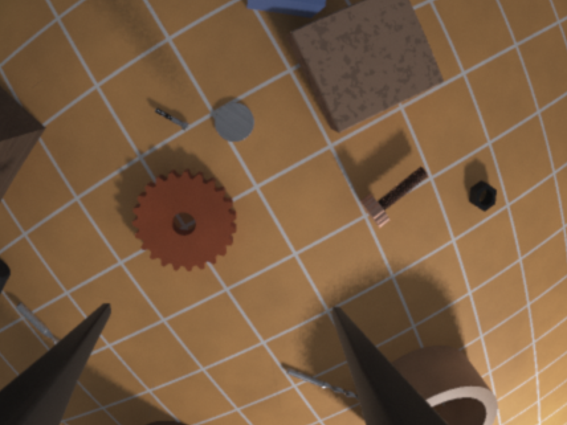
> how far away is the box near 366,58 from the camera in this shot
Answer in millimetres. Return JSON.
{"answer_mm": 183}
> Does the hand have to go higher or lower in its camera image to point at the drill bit near 36,322? Return JSON.
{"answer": "down"}
> Estimate the left/right move needed to align the gripper with the bolt near 172,119. Answer in millimetres. Return JSON. Use signs: + is right.
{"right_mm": -27}
> Estimate how much forward motion is left before the fingertips draw even with the drill bit near 36,322. Answer in millimetres. Return JSON.
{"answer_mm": 52}
> Specify the displacement of the fingertips to the drill bit near 318,383, resolved along the gripper's left-right, up-down and forward-back axes. Answer in millimetres. Return JSON. Positive means right and down and forward.
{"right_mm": 64, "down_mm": 95, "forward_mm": 57}
> Compute the up-down displacement of the bolt near 172,119 from the gripper's pointing axis in the end effector's frame. Answer in millimetres. Return JSON. Positive means down.
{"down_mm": -84}
> How far must the end effector travel sideways and vertically to aim directly at the coin near 233,122? Answer in millimetres. Return JSON. Positive means right and down.
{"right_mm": 6, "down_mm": -82}
> Before grasping, in my camera's picture, do I need to go up or down to point straight at the bolt near 391,197? Return JSON.
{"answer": "up"}
